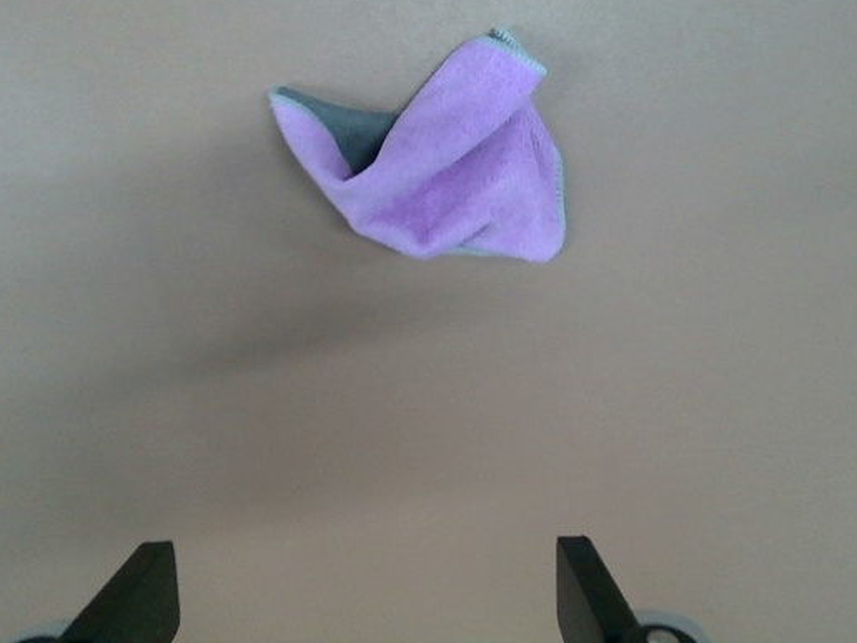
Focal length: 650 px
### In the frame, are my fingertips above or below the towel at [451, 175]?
Below.

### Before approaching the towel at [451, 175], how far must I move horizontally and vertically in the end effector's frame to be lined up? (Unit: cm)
3.7 cm right, 11.6 cm up.

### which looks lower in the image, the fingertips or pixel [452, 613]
Pixel [452, 613].

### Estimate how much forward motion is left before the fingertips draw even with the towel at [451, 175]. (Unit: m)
0.244 m.

